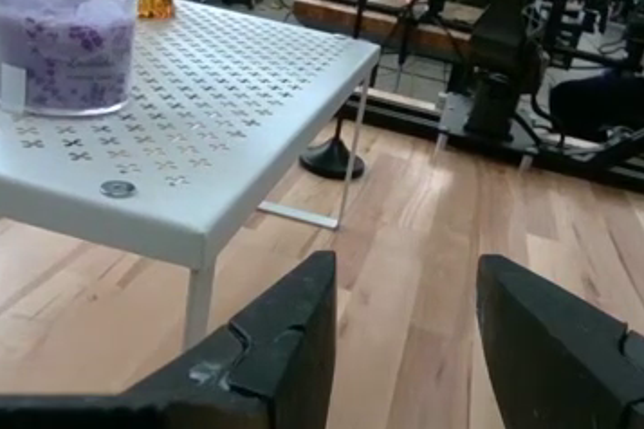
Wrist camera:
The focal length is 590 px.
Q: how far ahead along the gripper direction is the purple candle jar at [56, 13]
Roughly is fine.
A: About 0.12 meters.
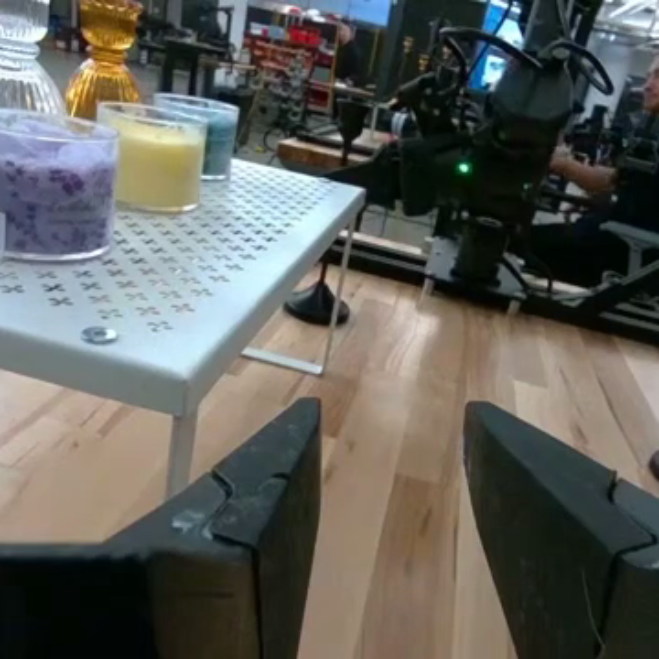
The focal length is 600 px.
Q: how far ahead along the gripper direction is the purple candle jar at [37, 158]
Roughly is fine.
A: About 0.12 meters.
